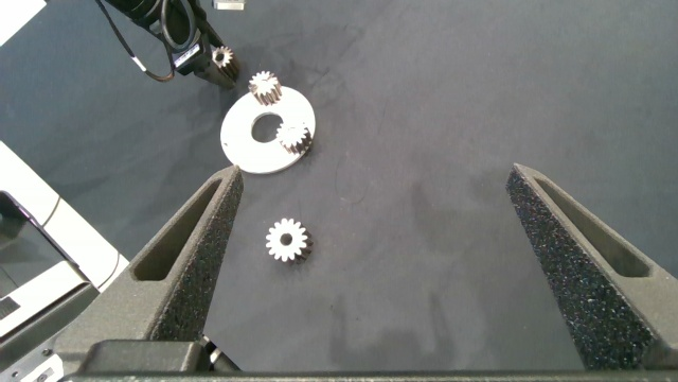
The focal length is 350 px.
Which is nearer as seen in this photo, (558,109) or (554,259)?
(554,259)

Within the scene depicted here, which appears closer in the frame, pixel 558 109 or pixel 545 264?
pixel 545 264

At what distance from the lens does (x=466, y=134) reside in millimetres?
447

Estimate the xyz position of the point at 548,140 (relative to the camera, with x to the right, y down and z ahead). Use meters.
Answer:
(0.256, -0.064, 0.428)

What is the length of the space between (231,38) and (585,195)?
56.0 cm

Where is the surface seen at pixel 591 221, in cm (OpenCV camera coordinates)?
(6.8, 0.8, 9.4)

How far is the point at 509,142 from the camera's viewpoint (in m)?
0.435

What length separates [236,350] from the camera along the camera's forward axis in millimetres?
400

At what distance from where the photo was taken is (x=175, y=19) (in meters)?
0.409

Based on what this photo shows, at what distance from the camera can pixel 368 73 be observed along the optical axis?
1.646ft

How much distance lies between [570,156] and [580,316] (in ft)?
1.327

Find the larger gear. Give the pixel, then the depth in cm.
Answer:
(285, 241), 41.5 cm

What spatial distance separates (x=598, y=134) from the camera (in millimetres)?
422

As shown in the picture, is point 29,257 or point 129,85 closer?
point 29,257

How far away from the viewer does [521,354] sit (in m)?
0.356

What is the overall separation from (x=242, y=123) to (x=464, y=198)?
0.323 metres

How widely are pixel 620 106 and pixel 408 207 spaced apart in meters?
0.297

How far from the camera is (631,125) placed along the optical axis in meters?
0.419
